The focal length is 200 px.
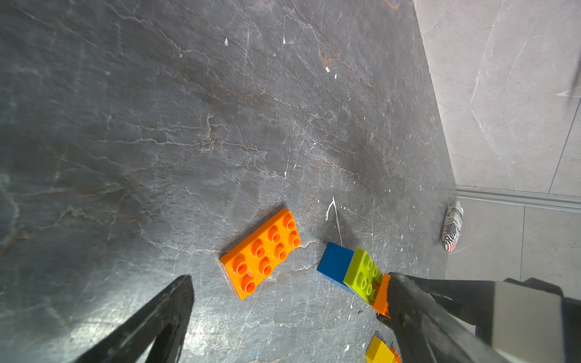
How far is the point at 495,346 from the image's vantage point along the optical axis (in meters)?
0.132

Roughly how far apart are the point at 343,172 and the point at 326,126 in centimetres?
5.7

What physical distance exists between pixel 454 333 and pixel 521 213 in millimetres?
983

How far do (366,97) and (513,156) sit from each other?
638 millimetres

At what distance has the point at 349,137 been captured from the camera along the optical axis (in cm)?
23.9

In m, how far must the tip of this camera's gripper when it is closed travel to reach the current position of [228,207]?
0.069

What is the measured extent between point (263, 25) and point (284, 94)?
48 mm

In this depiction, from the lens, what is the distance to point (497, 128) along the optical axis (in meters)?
0.529

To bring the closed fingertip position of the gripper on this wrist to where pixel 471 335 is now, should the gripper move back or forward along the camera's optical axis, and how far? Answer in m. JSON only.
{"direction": "back", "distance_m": 0.035}

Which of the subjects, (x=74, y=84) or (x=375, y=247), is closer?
(x=74, y=84)

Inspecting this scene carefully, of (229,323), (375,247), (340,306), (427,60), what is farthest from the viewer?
(427,60)

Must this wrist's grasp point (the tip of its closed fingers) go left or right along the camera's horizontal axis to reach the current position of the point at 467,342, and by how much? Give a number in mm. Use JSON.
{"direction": "right", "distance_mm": 51}

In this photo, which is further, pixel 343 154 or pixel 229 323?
pixel 343 154

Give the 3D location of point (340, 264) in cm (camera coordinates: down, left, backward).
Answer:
(8.6, -5.2, -20.4)

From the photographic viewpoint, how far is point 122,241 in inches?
4.05

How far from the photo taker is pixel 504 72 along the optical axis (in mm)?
418

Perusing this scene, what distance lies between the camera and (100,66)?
9.4 centimetres

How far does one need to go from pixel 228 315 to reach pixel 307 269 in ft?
0.275

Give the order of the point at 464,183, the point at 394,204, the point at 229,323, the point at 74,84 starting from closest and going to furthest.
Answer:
the point at 74,84, the point at 229,323, the point at 394,204, the point at 464,183

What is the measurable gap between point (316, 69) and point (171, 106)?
0.441ft

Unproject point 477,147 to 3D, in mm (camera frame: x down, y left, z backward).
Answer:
(-71, -564, -605)

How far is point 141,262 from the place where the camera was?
109mm

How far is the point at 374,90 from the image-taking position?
0.274 m

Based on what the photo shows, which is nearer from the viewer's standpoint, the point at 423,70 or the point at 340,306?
the point at 340,306

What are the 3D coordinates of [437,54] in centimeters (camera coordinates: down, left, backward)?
(-23.8, -31.7, -43.3)

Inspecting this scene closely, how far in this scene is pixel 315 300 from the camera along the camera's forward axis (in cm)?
21.3

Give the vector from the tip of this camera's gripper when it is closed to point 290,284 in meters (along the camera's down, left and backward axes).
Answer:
(0.045, -0.001, -0.092)
